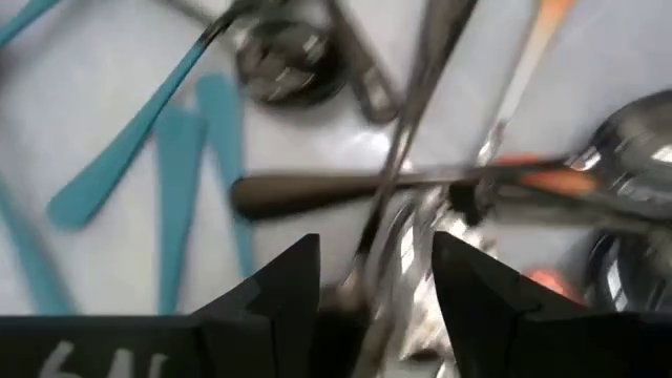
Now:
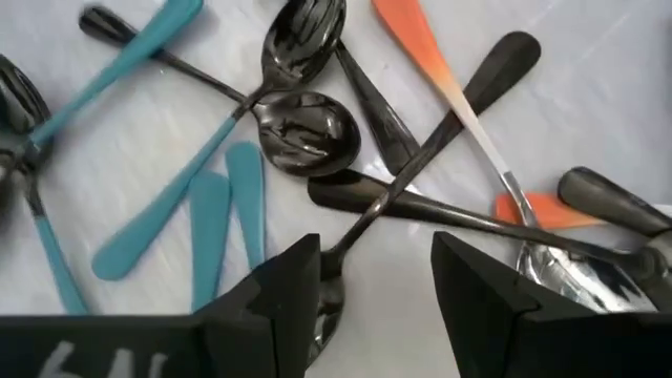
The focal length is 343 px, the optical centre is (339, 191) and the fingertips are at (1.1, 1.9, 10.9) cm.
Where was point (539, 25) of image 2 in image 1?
out of view
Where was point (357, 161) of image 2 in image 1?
[338, 100]
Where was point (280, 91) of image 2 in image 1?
[255, 13]
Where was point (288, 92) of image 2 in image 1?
[263, 15]
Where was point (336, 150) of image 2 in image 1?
[318, 77]
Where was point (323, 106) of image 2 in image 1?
[303, 31]
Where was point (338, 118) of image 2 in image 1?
[317, 44]
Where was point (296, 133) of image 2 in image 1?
[274, 60]
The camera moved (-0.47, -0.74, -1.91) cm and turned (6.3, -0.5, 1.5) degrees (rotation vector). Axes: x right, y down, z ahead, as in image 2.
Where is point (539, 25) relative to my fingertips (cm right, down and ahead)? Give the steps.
In image 1: out of view, so can't triangulate
Estimated depth: about 16.6 cm
Right of the camera = (x - centre x) * depth / focal length = (539 - 339) * 16.6 / 343 = 9.7 cm
Down from the camera = (y - centre y) * depth / focal length = (25 - 191) * 16.6 / 343 = -8.0 cm
Offset = (right, down, depth) - fingertips = (9.7, -8.0, 16.6) - (1.1, 1.9, 10.9) = (8.6, -9.9, 5.7) cm
Between the fingers? no
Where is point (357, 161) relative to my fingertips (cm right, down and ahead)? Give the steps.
In image 1: (338, 100)
Lens distortion: small
Without the rotation = (338, 100) rotated by (-6.3, 0.5, -1.5) degrees = (339, 139)
Disparity in y = 139 - 161 = -22 px
Pixels from centre = 139 - 191 = -52 px
Depth = (focal length * move down - pixels from centre * move ahead) / disparity = (343 * (-0.74) - (-52) * (-1.91)) / (-22) = (-253.82 - 99.32) / (-22) = -353.14 / (-22) = 16.1 cm
Right of the camera = (x - centre x) * depth / focal length = (357 - 339) * 16.1 / 343 = 0.8 cm
Down from the camera = (y - centre y) * depth / focal length = (161 - 191) * 16.1 / 343 = -1.4 cm
Offset = (right, down, depth) - fingertips = (0.8, -1.4, 16.1) - (1.1, 1.9, 10.9) = (-0.3, -3.3, 5.2) cm
Between the fingers? no
